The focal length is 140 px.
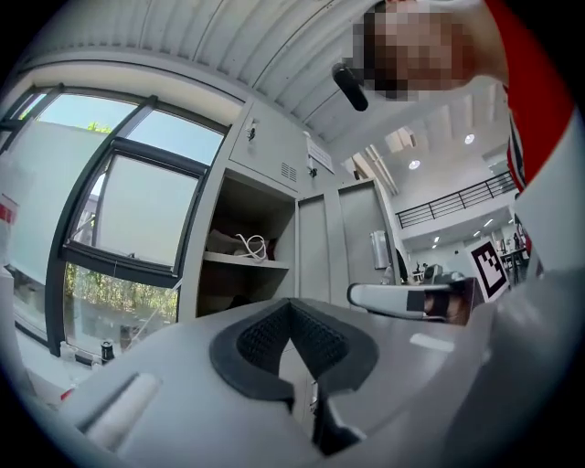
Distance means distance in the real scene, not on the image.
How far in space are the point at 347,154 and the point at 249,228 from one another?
72.17 inches

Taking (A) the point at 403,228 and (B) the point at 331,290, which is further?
(A) the point at 403,228

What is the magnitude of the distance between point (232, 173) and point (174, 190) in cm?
91.3

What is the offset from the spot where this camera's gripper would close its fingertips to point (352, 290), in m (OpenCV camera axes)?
(0.056, 0.008, 0.024)

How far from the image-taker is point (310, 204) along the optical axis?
17.61 inches

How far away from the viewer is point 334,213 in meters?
0.38

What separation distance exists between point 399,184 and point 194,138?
7311mm

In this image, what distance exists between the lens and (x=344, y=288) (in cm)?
30.3

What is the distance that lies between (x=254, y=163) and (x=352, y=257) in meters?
0.39

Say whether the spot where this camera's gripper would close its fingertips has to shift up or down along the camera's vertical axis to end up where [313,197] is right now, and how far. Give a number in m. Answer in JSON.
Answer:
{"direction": "up", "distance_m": 0.165}

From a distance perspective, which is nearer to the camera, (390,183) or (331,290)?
(331,290)

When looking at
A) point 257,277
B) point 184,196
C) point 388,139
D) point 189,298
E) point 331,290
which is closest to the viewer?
point 189,298

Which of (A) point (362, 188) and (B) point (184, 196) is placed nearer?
(A) point (362, 188)

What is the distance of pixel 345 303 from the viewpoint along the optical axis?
290 millimetres

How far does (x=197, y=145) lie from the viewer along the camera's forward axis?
103.0 centimetres

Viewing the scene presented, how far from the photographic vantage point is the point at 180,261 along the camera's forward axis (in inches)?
28.81

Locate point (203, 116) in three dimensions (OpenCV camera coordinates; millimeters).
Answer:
(-937, -1231, 1050)

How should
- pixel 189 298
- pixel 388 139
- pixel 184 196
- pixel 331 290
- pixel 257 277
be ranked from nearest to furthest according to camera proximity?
pixel 189 298 → pixel 331 290 → pixel 257 277 → pixel 184 196 → pixel 388 139

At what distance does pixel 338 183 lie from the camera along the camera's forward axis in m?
0.74

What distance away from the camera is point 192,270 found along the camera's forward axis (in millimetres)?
223

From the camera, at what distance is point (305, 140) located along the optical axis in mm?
640

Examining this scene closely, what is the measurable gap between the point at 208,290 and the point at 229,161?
20.91 inches

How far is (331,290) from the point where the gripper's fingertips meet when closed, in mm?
245

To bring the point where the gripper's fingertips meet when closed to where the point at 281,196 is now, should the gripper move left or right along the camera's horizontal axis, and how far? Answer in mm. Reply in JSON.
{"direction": "left", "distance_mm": 44}

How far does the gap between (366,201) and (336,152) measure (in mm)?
1801

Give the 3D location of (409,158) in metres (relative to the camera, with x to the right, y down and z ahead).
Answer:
(4.708, -2.961, 4.120)

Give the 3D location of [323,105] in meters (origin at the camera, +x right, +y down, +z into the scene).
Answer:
(0.375, -1.533, 1.293)
